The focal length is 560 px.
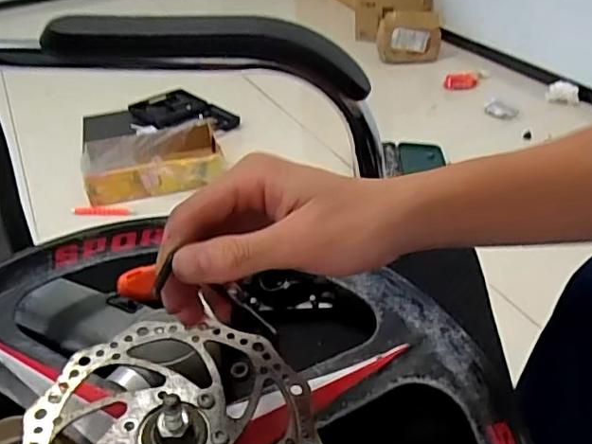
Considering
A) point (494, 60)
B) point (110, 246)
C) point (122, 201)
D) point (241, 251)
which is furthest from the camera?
point (494, 60)

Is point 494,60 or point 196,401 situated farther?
point 494,60

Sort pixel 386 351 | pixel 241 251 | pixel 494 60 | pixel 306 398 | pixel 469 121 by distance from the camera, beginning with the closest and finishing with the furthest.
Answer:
pixel 241 251 → pixel 306 398 → pixel 386 351 → pixel 469 121 → pixel 494 60

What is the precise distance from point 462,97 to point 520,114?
0.207 meters

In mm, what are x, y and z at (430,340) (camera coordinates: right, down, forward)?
(96, 85, 401)

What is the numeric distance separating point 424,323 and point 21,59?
412 millimetres

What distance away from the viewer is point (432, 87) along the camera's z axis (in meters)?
1.861

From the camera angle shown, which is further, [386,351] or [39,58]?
[39,58]

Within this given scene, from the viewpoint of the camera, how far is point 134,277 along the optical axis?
484 mm

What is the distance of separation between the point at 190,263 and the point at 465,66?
1.926m

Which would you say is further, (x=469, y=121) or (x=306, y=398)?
(x=469, y=121)

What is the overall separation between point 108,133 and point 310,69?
5.116 feet

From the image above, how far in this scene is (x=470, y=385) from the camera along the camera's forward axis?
37.3 cm

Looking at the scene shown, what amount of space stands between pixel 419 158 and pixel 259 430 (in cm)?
128.7

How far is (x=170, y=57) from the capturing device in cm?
46.8

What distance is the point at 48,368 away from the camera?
353mm

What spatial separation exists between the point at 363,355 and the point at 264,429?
89mm

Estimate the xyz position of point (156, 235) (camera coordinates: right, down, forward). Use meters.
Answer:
(-0.114, 0.011, 0.456)

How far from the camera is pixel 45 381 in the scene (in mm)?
348

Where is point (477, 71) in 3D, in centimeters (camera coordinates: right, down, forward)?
(62.3, -51.7, 192.9)

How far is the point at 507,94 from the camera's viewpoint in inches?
69.55

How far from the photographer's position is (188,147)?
5.223 feet

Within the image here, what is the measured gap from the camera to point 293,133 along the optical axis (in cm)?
181.1
